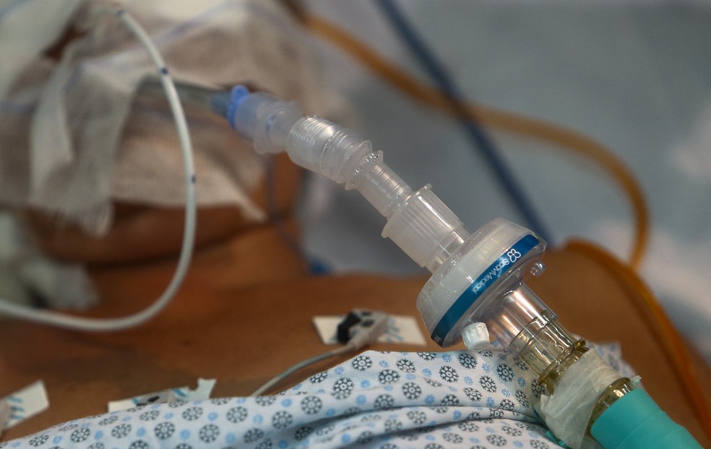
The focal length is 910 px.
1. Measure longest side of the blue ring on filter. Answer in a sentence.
It's 6.0 centimetres long.
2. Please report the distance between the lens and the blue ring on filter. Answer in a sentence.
That's 37.8 centimetres.
